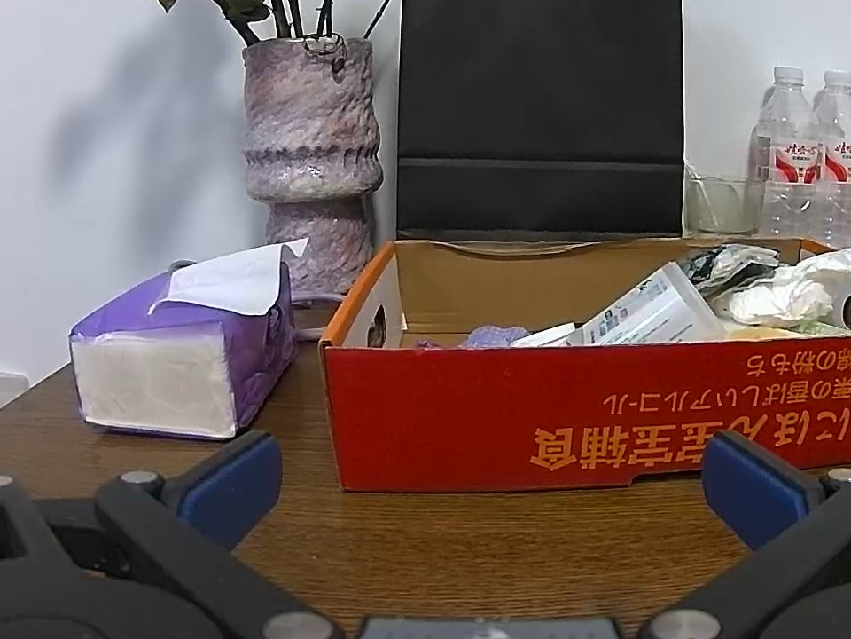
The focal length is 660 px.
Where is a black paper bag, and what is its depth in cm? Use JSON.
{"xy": [538, 90], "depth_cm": 57.0}
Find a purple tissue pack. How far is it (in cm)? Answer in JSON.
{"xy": [188, 357], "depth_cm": 31.5}
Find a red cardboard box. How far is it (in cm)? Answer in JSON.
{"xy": [640, 414], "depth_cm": 27.6}
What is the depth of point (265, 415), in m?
0.364
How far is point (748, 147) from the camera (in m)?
0.681
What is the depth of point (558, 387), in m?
0.271
